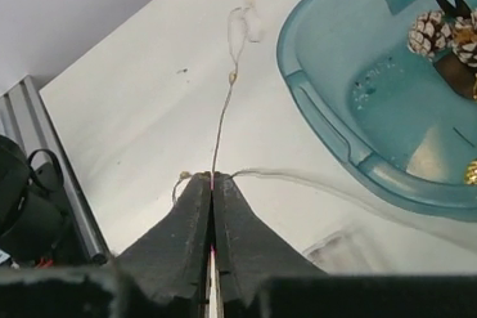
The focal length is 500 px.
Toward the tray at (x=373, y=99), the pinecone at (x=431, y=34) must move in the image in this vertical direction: down.
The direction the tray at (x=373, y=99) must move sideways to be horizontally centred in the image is left.
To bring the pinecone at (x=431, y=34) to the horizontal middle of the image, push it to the left.
